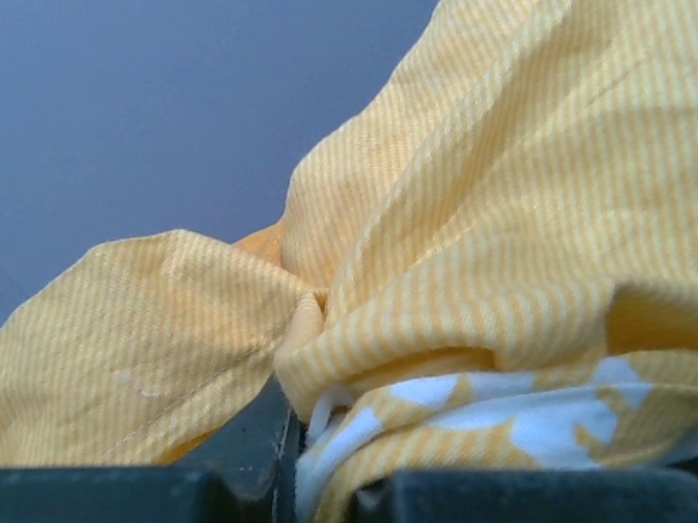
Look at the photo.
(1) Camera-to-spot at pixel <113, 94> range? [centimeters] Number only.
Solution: 44.5
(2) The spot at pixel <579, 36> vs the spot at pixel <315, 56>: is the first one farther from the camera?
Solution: No.
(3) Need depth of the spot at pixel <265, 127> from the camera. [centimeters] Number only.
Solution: 52.0
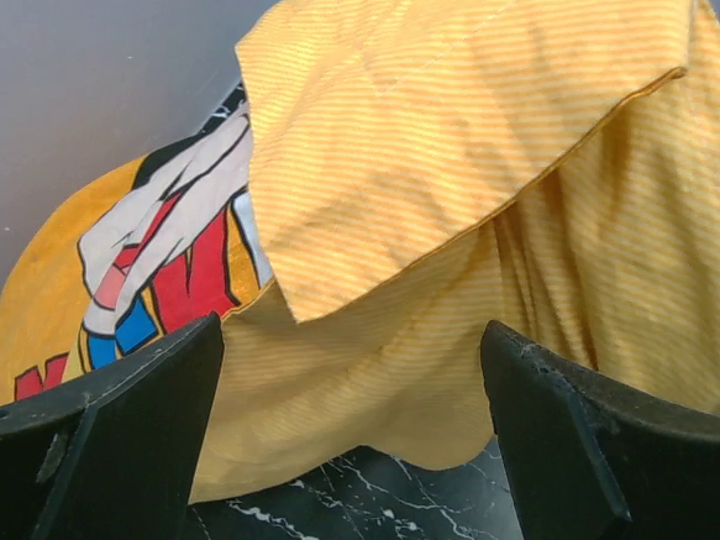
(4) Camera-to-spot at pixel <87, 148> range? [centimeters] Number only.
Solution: 46.0
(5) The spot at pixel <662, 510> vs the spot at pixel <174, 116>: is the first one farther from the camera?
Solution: No.
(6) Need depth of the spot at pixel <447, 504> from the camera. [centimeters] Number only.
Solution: 41.7
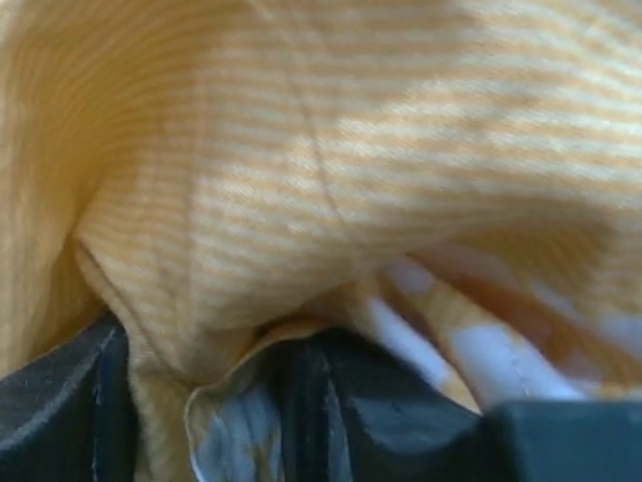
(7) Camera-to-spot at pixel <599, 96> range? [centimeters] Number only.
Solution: 10.3
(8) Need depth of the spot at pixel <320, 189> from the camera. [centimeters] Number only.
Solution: 10.6
